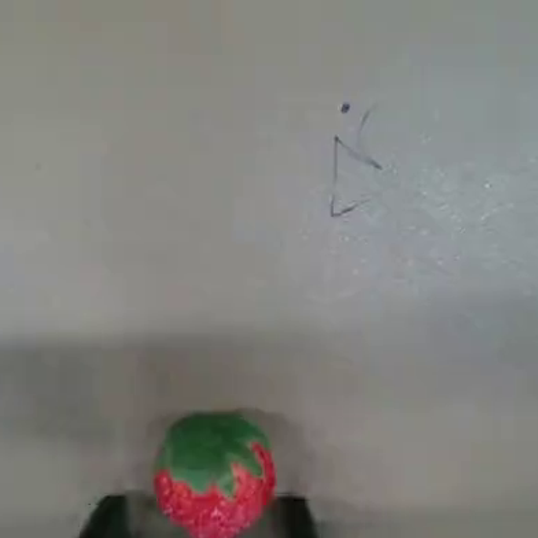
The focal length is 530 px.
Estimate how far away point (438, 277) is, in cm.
15.1
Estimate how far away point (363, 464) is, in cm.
15.5
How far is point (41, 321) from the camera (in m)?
0.15
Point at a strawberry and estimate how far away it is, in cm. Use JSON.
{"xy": [214, 481], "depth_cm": 13.2}
